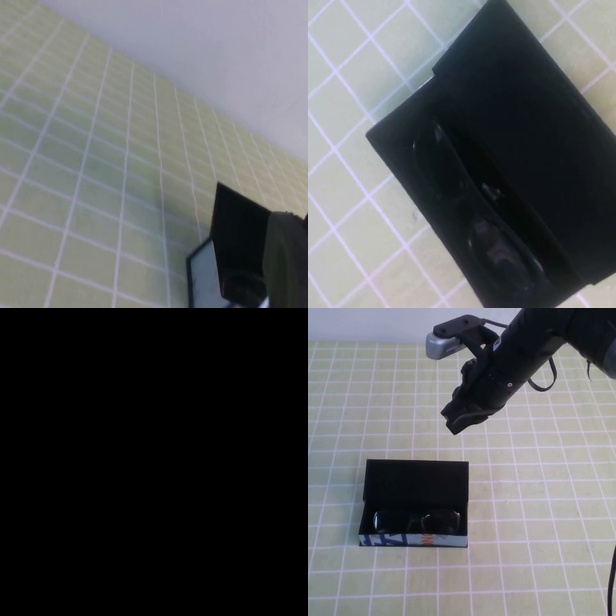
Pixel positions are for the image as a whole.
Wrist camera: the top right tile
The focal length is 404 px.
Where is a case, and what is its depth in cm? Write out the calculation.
Position in the image: (541, 141)
Edge pixels: (433, 77), (599, 281)
Size in the image = √((599 - 433)² + (281 - 77)²) = 263 px
Physical size ≈ 16.8 cm
Depth = focal length · physical size / size in the image = 404 · 16.8 / 263 = 25.8 cm
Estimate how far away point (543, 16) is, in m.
0.315
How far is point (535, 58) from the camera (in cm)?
23.8
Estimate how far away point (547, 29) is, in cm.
31.3
